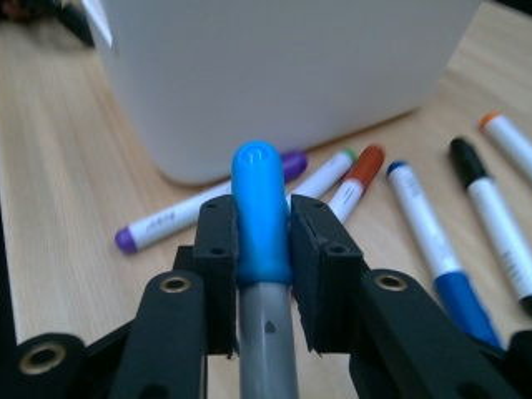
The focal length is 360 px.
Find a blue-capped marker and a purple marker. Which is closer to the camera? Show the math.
Blue-capped marker: at (466, 311), depth ≈ 17.6 cm
Purple marker: at (175, 218), depth ≈ 21.2 cm
Compare the depths: 17.6 < 21.2
Closer: blue-capped marker
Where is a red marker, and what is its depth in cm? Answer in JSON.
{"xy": [358, 178], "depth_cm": 23.4}
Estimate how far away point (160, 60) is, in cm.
16.4
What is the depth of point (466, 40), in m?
0.396
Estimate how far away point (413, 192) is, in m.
0.229
